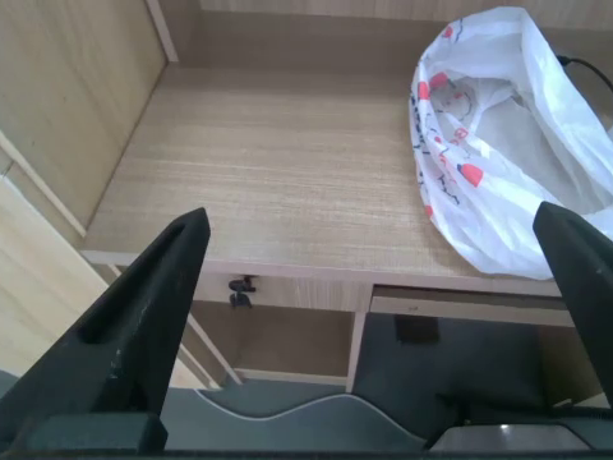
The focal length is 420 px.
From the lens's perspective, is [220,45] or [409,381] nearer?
[220,45]

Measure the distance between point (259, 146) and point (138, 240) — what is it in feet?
0.594

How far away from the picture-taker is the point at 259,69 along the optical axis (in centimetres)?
60.9

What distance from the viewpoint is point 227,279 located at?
0.476 m

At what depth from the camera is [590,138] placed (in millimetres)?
438

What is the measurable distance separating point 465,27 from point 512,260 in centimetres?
31.5

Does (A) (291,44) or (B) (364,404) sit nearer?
(A) (291,44)

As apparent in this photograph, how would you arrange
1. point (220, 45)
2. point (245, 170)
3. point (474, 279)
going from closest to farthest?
1. point (474, 279)
2. point (245, 170)
3. point (220, 45)

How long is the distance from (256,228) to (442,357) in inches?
31.21

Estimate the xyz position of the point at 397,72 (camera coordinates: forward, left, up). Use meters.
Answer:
(0.604, -0.133, 0.228)

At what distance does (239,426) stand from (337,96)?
0.793m

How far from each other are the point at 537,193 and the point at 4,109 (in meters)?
0.457

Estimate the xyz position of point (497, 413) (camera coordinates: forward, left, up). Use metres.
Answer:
(0.976, -0.462, -0.443)

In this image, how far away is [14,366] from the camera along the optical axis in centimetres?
94.1

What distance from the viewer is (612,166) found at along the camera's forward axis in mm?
418

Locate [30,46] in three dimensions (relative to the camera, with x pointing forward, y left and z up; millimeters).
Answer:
(374, 236, 157)

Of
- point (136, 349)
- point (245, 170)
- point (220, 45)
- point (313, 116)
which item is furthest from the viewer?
point (220, 45)

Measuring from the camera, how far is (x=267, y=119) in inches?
21.77

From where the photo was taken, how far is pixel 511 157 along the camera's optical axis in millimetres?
505

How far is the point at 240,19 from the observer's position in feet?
2.243

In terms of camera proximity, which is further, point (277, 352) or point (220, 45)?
point (277, 352)

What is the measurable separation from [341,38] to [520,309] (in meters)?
0.470

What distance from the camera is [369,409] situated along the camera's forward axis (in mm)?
996
